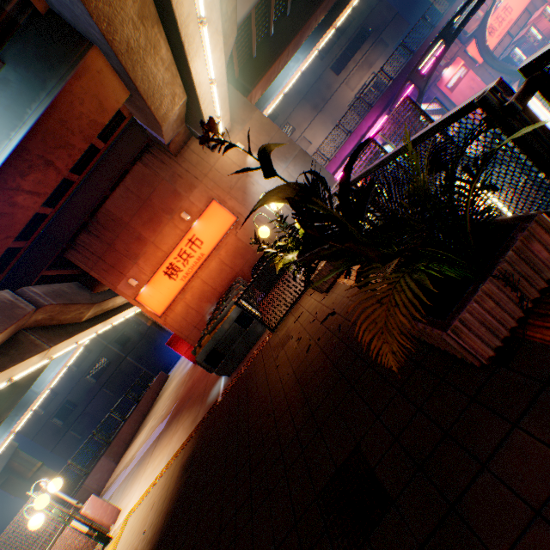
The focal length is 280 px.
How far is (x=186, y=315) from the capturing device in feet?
49.2

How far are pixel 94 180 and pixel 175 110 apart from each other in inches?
277

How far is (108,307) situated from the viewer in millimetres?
19469

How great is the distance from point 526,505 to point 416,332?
46.4 inches

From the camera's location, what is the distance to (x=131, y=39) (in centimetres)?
637

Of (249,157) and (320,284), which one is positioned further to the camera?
(249,157)

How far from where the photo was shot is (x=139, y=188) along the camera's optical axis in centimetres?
1422

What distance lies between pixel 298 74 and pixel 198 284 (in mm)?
21458

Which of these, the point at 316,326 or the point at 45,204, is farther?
the point at 45,204

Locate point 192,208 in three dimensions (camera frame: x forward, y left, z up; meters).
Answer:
(14.61, 4.36, 3.54)

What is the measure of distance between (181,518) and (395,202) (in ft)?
17.9

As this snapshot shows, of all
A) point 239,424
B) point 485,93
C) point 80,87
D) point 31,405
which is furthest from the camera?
point 31,405

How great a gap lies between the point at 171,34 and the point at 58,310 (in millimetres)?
13949

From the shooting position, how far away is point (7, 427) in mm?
22750

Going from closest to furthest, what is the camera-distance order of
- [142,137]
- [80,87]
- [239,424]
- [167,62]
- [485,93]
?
[485,93], [239,424], [80,87], [167,62], [142,137]

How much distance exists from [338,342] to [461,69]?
2599 cm

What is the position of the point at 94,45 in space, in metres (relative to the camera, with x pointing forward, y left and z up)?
(6.69, 4.38, 5.59)

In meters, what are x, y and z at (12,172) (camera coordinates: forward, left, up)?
(7.05, 6.73, 2.63)

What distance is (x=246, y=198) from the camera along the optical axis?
14.9 meters

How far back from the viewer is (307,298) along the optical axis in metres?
6.34

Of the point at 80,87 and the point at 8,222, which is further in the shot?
the point at 8,222

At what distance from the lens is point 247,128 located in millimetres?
14617

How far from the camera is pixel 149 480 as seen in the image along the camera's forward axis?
24.1 ft
